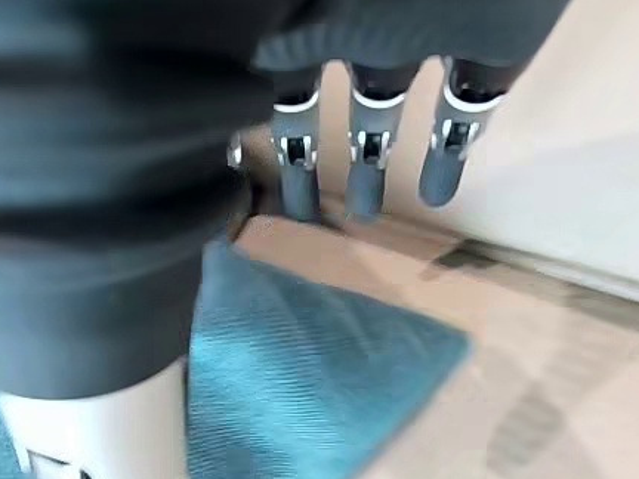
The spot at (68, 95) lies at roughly 4.2 centimetres from the camera.
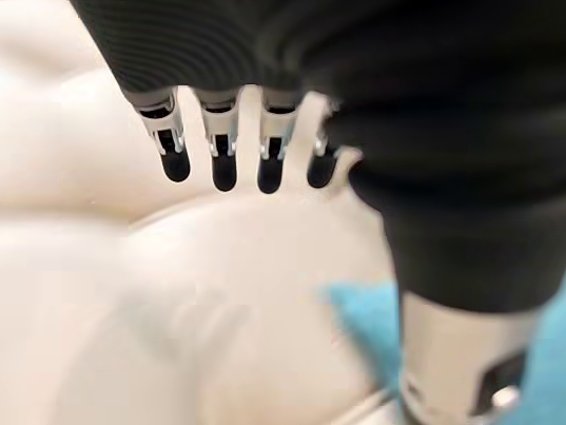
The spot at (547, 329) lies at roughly 17.6 centimetres from the camera.
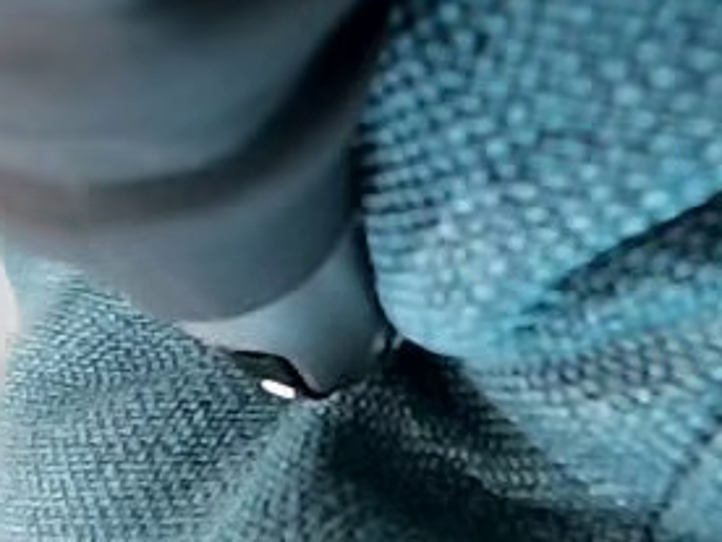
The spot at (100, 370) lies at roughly 9.9 centimetres from the camera.
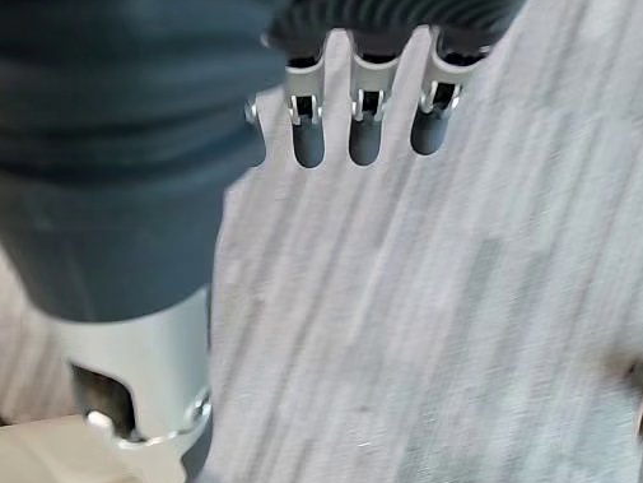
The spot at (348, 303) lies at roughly 68.5 centimetres from the camera.
